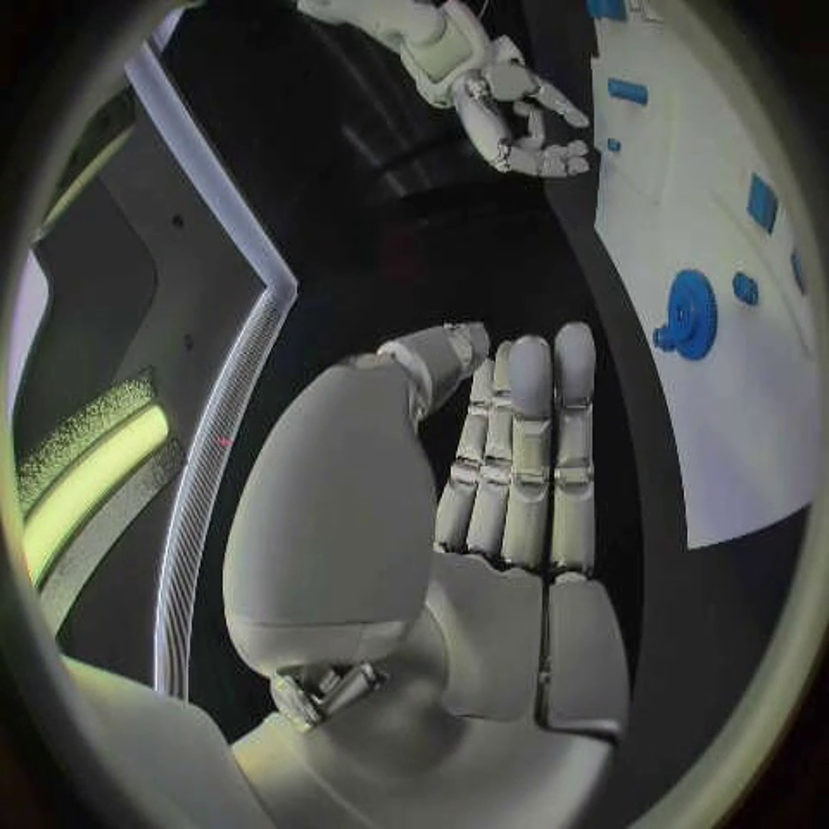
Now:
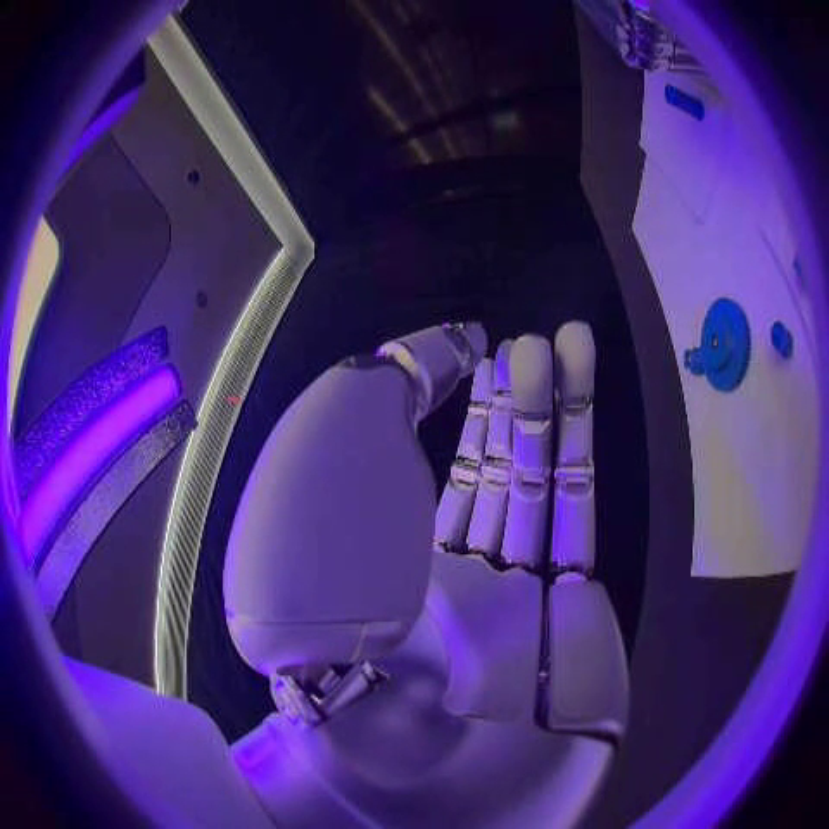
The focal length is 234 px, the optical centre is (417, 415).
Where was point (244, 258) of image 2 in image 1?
[229, 299]
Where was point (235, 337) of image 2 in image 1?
[223, 378]
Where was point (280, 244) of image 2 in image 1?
[264, 285]
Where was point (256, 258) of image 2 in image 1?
[240, 299]
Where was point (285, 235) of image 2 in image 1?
[269, 276]
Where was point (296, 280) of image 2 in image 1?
[280, 320]
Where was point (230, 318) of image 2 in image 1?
[217, 360]
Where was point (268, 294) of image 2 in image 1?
[254, 334]
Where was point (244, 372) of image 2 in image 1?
[233, 413]
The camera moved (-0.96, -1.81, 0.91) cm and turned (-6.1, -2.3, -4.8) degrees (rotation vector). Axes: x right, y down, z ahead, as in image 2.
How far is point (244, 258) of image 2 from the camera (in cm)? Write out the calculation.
Same point in image 1: (229, 299)
Lens distortion: too large to triangulate
Estimated depth ≈ 119.8 cm
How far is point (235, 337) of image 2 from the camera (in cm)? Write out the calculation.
Same point in image 1: (223, 378)
Lens distortion: too large to triangulate
Estimated depth ≈ 122.0 cm
